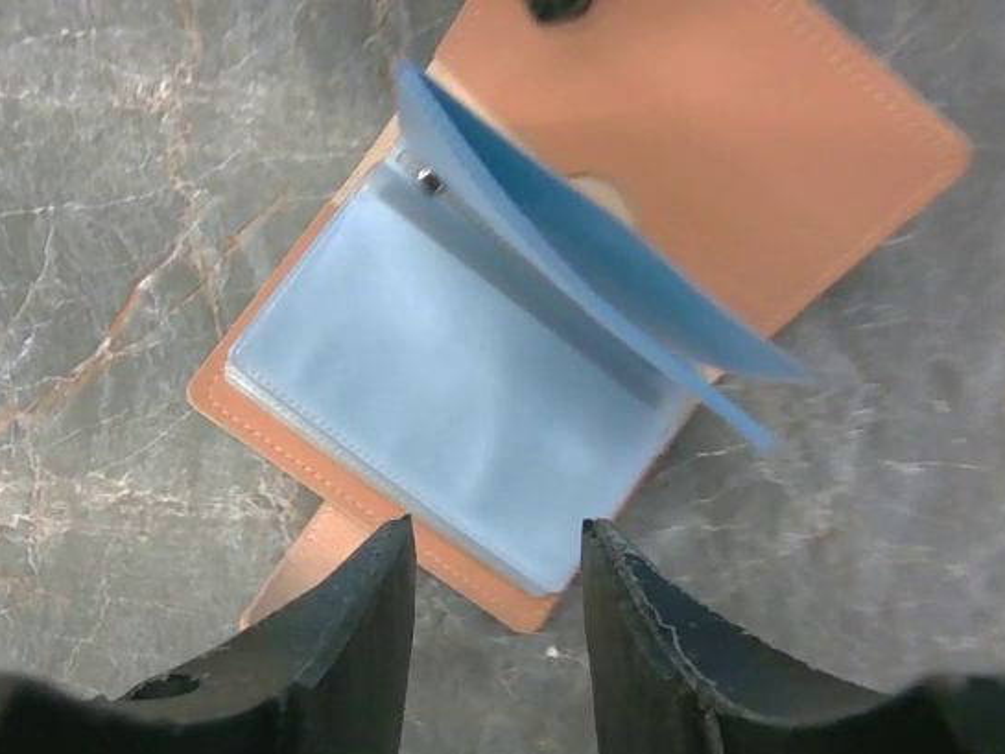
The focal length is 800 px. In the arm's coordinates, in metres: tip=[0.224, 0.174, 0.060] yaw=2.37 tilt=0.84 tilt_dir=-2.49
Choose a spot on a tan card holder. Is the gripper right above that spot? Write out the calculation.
Tan card holder: at (712, 109)
Going straight down, the gripper lands at: (472, 507)
Gap right in the image ≈ 0.049 m
Gap up in the image ≈ 0.086 m
Image right, in the arm's axes = (cos(yaw), sin(yaw)) = (cos(2.37), sin(2.37)) = (-0.717, 0.697)
Image up, in the arm's axes = (-sin(yaw), cos(yaw)) = (-0.697, -0.717)
Move = gap right × image right + gap up × image up = 0.049 × (-0.717, 0.697) + 0.086 × (-0.697, -0.717) = (-0.095, -0.028) m
New position = tip + move = (0.224, 0.174) + (-0.095, -0.028) = (0.129, 0.146) m
Distance to move = √((-0.095)² + (-0.028)²) = 0.099 m
Lined up (within 0.02 m)? 0.099 ≥ 0.02, so no
